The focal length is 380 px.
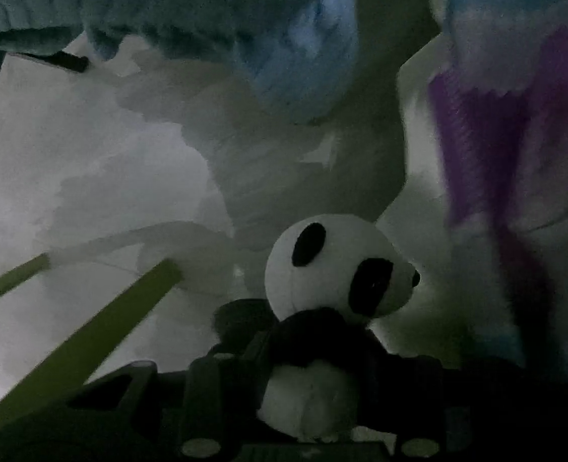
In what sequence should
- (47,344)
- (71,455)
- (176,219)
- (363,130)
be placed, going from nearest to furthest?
(71,455) < (363,130) < (176,219) < (47,344)

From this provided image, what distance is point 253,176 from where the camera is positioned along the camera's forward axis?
47.7 centimetres

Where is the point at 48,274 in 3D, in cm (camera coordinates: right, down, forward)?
(-39.2, 6.6, 53.0)

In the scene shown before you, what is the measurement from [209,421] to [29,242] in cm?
60.9

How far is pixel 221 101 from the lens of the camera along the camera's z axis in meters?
0.454

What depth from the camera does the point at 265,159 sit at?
1.545 feet

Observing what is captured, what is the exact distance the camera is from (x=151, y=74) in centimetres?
44.8

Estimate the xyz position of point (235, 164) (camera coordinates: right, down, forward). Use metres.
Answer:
(-0.063, -0.086, 0.474)

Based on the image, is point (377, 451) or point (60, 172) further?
point (60, 172)

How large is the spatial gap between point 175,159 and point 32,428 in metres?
0.455

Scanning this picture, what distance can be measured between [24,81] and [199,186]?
35.7 cm

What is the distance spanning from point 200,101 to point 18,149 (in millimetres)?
323

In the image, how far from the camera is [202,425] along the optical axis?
0.065 m

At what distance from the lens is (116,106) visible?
1.512ft

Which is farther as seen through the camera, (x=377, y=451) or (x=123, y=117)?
(x=123, y=117)

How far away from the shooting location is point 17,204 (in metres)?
0.503

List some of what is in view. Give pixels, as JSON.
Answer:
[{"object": "small plush panda", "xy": [337, 281]}]

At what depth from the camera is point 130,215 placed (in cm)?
49.9
